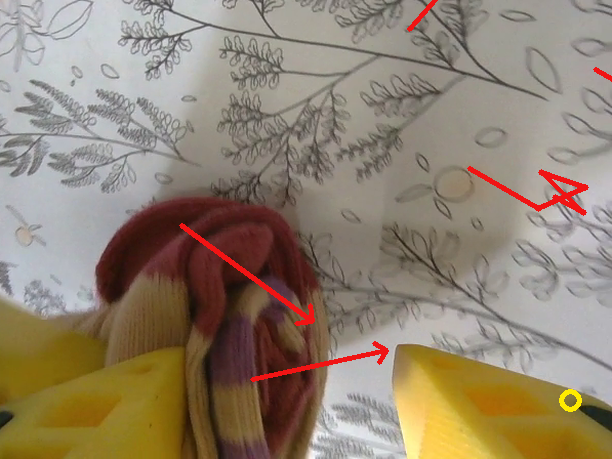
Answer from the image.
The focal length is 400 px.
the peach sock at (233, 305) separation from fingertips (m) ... 0.020
